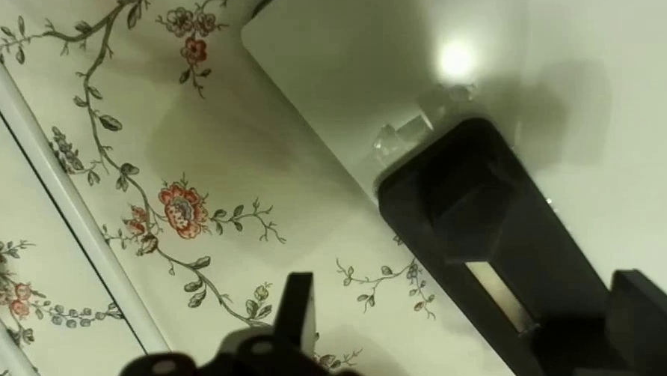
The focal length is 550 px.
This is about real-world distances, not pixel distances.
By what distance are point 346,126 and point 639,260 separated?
16.4 centimetres

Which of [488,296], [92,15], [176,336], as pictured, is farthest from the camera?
[176,336]

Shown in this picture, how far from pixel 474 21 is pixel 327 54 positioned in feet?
0.206

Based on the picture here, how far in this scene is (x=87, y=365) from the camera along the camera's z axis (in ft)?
0.983

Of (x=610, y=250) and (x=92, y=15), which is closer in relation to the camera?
(x=92, y=15)

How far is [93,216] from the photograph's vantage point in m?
0.267

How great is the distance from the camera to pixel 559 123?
24.4 cm

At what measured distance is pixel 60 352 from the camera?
0.297 metres

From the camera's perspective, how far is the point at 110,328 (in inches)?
11.44

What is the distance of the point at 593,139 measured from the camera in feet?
0.810

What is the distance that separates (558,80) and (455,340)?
0.142 m

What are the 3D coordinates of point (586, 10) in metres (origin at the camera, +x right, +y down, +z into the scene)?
(0.105, -0.074, 0.227)

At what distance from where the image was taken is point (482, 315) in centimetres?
26.3

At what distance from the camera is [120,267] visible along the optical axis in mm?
276

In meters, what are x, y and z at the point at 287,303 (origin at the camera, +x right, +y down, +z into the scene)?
(-0.011, 0.029, 0.135)

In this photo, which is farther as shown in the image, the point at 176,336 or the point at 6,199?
the point at 176,336

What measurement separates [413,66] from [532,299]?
0.124 m

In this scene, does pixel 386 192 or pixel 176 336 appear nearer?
pixel 386 192

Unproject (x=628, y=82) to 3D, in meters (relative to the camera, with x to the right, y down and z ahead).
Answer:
(0.130, -0.046, 0.237)

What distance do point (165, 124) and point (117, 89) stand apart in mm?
24

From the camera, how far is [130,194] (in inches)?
10.31

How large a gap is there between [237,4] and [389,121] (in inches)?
3.13

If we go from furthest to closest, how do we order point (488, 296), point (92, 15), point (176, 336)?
point (176, 336) > point (488, 296) > point (92, 15)
